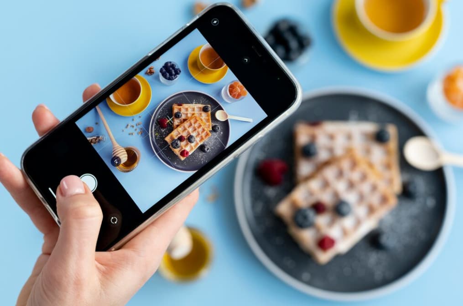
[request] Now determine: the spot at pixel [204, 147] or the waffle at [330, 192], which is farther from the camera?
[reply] the waffle at [330, 192]
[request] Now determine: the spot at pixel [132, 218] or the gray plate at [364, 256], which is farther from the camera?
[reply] the gray plate at [364, 256]
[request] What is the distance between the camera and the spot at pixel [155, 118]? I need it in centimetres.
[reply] 64 centimetres
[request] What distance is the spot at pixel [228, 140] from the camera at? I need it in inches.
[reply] 25 inches
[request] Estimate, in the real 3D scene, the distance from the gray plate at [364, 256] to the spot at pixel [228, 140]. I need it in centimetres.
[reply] 28 centimetres
